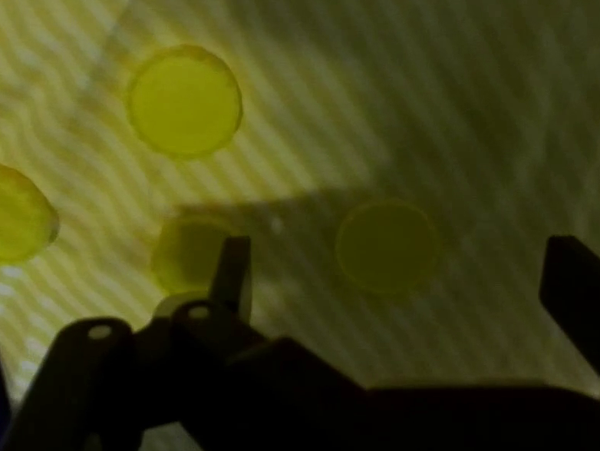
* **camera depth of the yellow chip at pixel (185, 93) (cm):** 15.8
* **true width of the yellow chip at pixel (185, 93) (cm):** 3.2
